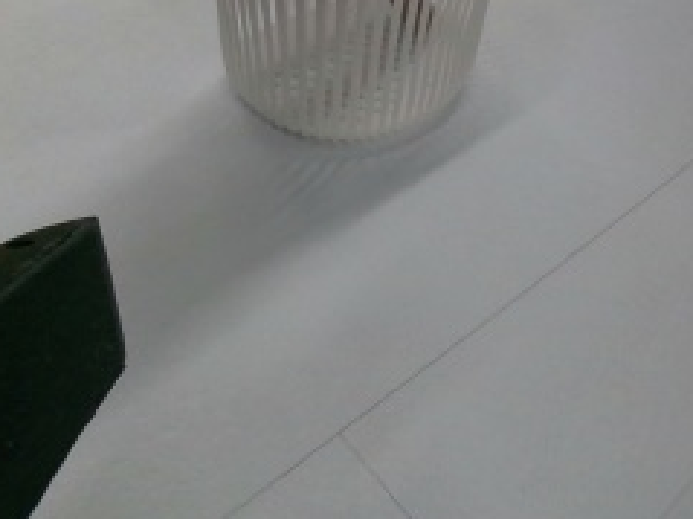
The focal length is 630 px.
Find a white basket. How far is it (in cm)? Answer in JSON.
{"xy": [352, 27], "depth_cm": 23.3}
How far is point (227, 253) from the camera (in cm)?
25.0
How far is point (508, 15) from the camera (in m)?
0.366
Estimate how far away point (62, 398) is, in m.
0.074
